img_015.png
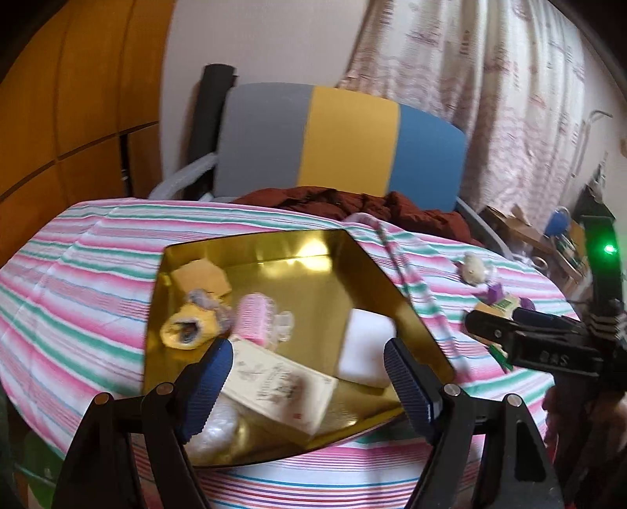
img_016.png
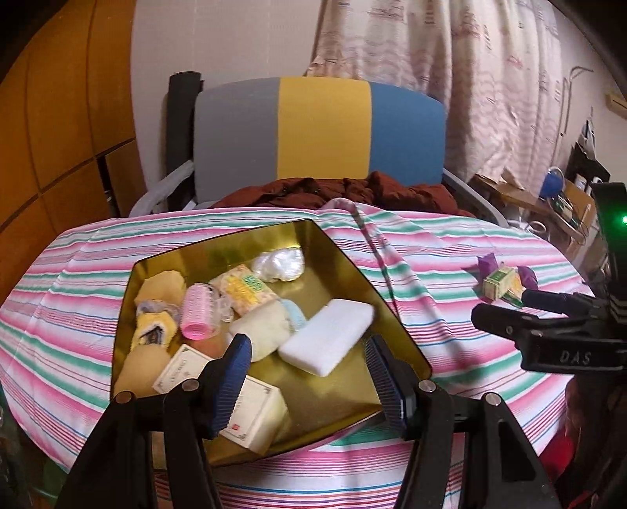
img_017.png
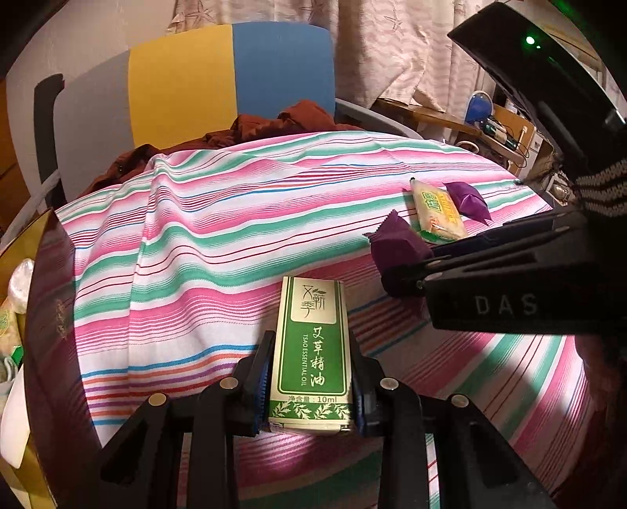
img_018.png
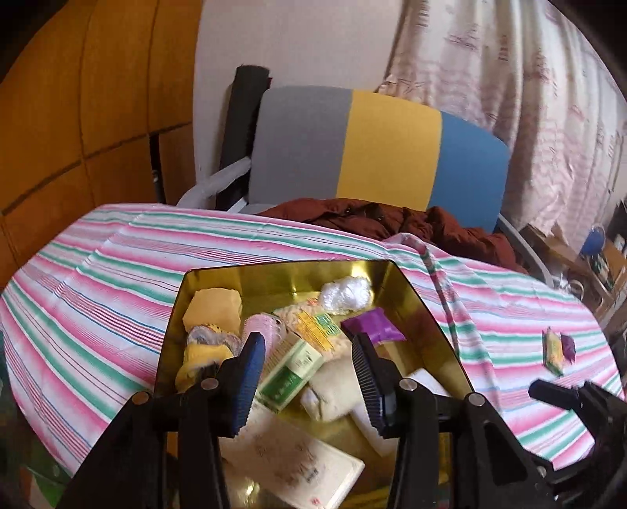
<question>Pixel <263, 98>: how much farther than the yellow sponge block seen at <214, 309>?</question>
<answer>With the yellow sponge block seen at <214, 309> set to zero depth, pixel <263, 98> sits at 0.563 m.</answer>
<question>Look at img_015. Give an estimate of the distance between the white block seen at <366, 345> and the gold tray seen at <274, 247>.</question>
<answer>Going straight from the white block seen at <366, 345> to the gold tray seen at <274, 247> covers 0.198 m.</answer>
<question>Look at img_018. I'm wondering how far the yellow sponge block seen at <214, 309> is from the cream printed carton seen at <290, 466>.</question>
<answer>The Euclidean distance from the cream printed carton seen at <290, 466> to the yellow sponge block seen at <214, 309> measures 0.183 m.</answer>
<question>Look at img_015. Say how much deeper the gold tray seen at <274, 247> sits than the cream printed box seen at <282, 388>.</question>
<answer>Behind the cream printed box seen at <282, 388>, at a greater camera distance, sits the gold tray seen at <274, 247>, by 0.195 m.</answer>
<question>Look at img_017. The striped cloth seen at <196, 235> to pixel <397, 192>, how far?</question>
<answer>The direct distance between the striped cloth seen at <196, 235> and pixel <397, 192> works out to 0.217 m.</answer>
